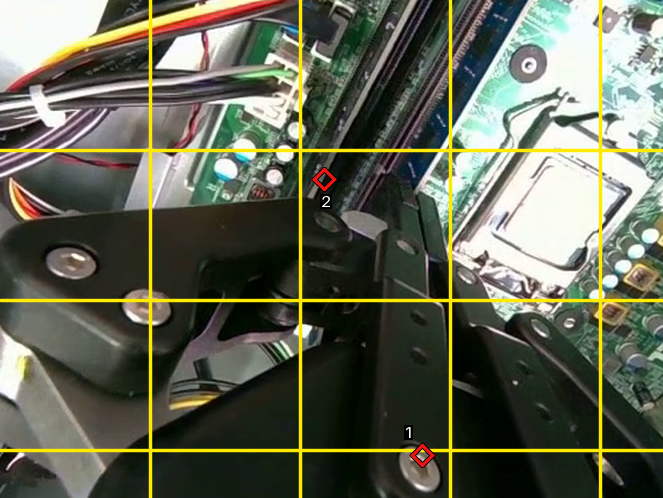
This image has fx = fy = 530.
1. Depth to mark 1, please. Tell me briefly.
I'd say 65 millimeters.
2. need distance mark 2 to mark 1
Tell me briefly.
Approximately 121 millimeters.
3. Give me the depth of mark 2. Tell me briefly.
Maybe 175 millimeters.
